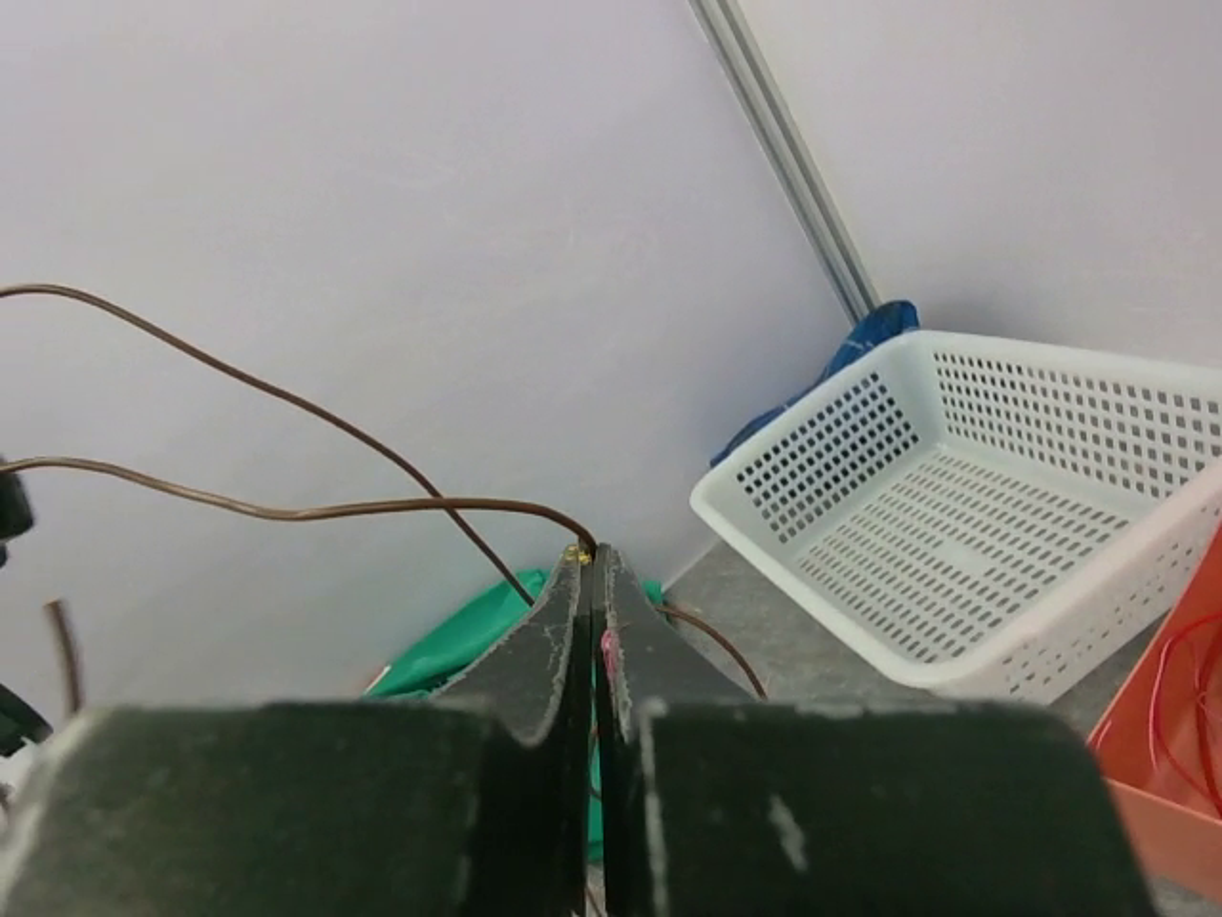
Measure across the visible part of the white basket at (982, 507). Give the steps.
True span: about 36.0 cm
Edge pixels: (704, 480), (1203, 549)
Span in pixels = sqrt((1203 - 704)^2 + (549 - 480)^2) = 504 px
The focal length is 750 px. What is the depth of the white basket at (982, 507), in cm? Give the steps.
Distance from the camera = focal length * true span / span in pixels = 750 * 36.0 / 504 = 53.6 cm
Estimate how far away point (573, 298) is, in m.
0.76
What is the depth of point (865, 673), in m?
0.53
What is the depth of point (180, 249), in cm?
63.2
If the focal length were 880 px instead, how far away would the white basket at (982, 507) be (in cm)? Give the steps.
Distance from the camera = focal length * true span / span in pixels = 880 * 36.0 / 504 = 62.9 cm
